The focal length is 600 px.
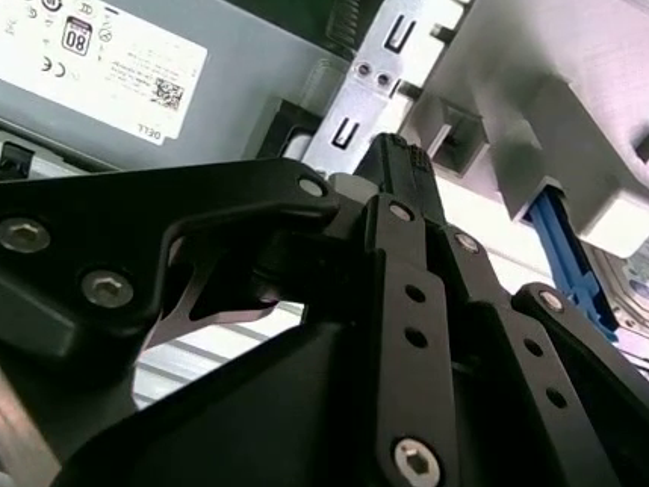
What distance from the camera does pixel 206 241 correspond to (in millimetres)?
100

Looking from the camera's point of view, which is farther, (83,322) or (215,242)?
(215,242)

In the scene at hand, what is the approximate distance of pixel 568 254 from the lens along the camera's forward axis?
308 millimetres

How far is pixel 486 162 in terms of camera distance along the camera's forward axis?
0.385 meters

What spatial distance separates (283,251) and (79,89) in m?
0.138

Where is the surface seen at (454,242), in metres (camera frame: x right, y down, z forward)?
(0.027, 0.000, 0.125)

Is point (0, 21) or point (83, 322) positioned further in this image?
point (0, 21)

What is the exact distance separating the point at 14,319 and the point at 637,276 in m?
0.305

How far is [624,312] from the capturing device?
10.58 inches

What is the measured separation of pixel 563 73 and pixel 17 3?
28.8 cm

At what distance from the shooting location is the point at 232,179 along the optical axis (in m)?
0.108

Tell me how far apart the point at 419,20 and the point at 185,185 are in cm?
10.6

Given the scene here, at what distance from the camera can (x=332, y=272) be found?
11.5cm

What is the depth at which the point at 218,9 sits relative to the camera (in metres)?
0.192

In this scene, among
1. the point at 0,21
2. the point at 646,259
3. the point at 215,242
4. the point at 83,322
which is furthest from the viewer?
the point at 646,259

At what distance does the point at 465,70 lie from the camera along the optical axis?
35.1 cm

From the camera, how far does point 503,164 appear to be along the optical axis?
0.385 m

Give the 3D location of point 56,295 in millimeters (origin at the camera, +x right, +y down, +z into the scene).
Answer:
(-32, 6, 72)

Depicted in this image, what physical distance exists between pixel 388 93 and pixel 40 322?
14.1cm

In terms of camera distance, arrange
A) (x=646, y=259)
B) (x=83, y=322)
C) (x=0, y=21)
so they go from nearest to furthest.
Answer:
(x=83, y=322) < (x=0, y=21) < (x=646, y=259)

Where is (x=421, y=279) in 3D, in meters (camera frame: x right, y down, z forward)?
(0.016, 0.006, 0.100)

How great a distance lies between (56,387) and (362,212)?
70mm
